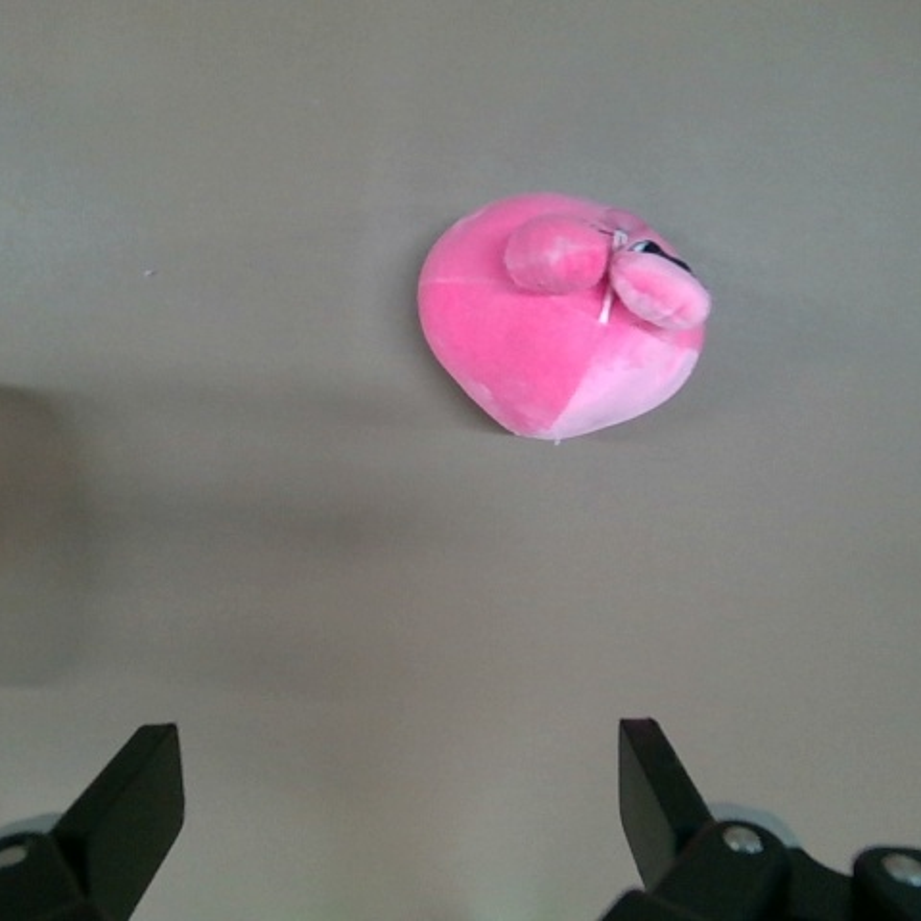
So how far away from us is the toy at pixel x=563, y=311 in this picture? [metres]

About 0.414 meters.

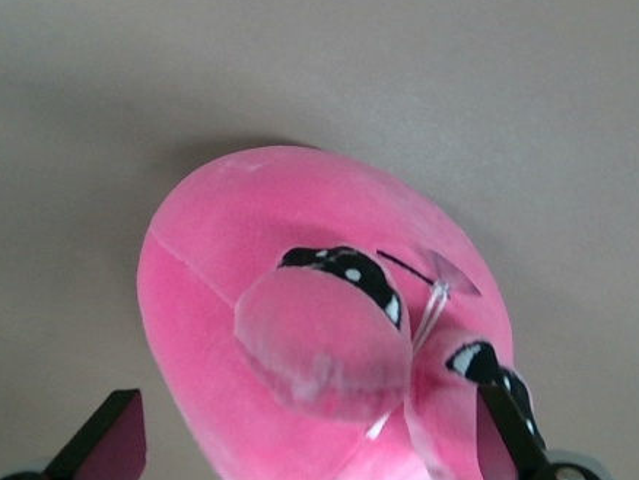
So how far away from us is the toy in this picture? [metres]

About 0.165 meters.

